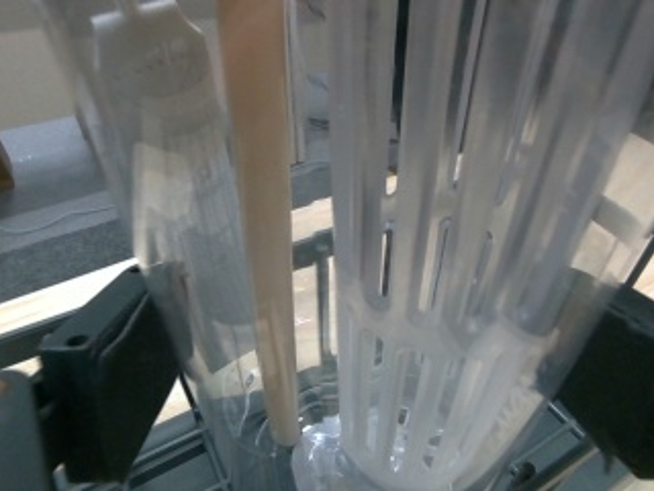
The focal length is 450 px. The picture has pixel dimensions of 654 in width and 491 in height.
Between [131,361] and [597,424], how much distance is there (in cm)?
8.0

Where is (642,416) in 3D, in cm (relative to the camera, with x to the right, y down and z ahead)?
(4.8, 2.6, 6.8)

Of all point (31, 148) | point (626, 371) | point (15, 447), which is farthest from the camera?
point (31, 148)

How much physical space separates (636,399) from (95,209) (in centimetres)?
161.3

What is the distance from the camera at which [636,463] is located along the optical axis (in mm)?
70

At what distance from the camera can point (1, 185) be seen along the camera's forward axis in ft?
5.090

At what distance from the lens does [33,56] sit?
3.787ft

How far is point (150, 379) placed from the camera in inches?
3.13

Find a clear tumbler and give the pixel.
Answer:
(419, 246)

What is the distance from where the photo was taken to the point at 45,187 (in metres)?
1.560

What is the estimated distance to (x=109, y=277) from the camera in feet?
0.926

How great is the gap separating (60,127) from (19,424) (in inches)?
88.60

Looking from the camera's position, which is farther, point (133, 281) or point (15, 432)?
point (133, 281)

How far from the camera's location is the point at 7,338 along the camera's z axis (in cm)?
9.7

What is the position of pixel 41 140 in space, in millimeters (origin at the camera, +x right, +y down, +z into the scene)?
(-1197, -442, 1833)

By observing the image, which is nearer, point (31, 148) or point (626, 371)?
point (626, 371)

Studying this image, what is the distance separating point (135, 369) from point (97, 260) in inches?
52.89

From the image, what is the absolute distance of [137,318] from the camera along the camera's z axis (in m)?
0.075
